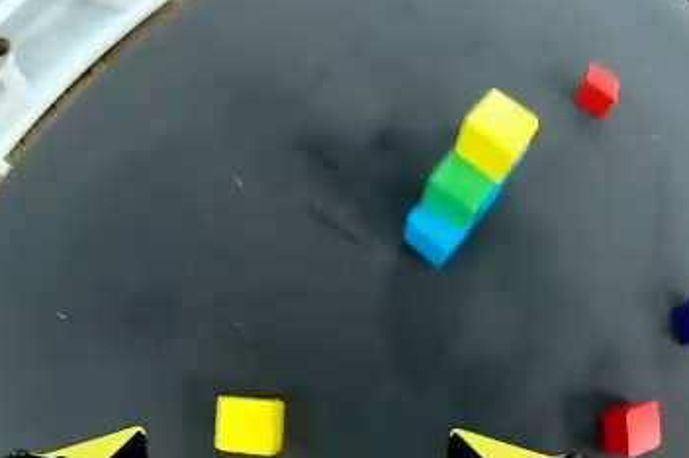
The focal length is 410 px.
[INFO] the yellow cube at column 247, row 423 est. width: 3.7 cm
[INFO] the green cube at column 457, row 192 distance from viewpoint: 20.1 cm
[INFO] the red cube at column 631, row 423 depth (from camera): 17.5 cm
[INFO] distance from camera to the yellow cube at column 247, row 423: 21.4 cm
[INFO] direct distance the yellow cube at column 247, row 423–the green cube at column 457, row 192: 16.7 cm
